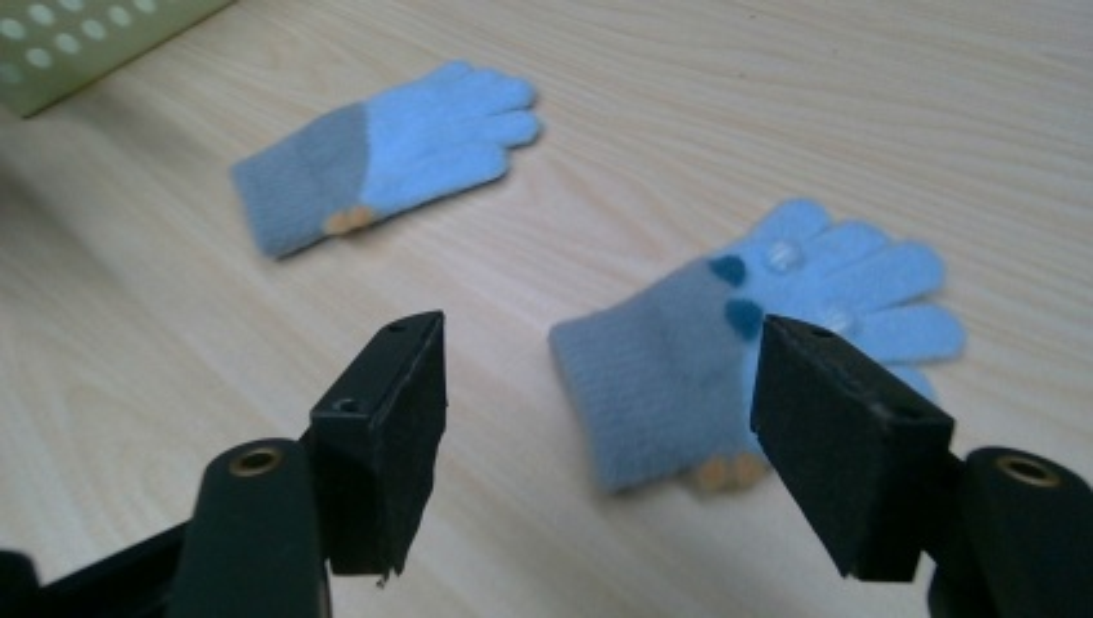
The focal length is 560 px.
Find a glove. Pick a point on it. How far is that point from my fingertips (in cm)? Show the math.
Where the fingertips would meet: at (590, 341), depth ≈ 11.2 cm
Glove: at (416, 145), depth ≈ 24.2 cm
Ahead = object depth - fingertip depth = 24.2 - 11.2 = 13.0 cm
Right of the fingertips ≈ -6.5 cm
Down from the fingertips ≈ -7.7 cm
Straight-line distance = √(ahead² + right² + down²) = √(13.0² + (-6.5)² + (-7.7)²) = 16.4 cm
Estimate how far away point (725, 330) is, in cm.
17.5
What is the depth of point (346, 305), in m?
0.21
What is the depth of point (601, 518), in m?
0.16
